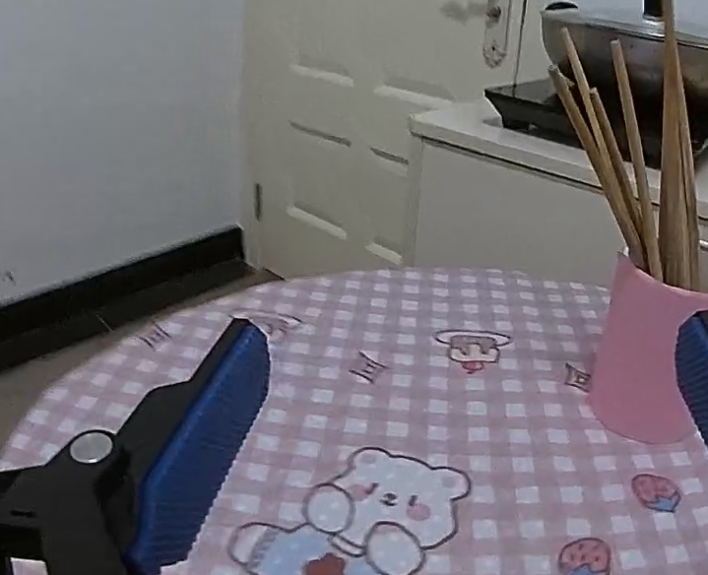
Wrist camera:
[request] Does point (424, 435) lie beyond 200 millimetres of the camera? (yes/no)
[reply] Yes
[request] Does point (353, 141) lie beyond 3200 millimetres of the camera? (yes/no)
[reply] No
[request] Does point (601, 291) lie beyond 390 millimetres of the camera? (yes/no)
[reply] Yes
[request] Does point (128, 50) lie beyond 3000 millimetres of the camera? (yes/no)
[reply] No
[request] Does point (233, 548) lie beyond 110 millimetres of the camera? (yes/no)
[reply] Yes
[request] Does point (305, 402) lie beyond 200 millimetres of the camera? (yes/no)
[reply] Yes
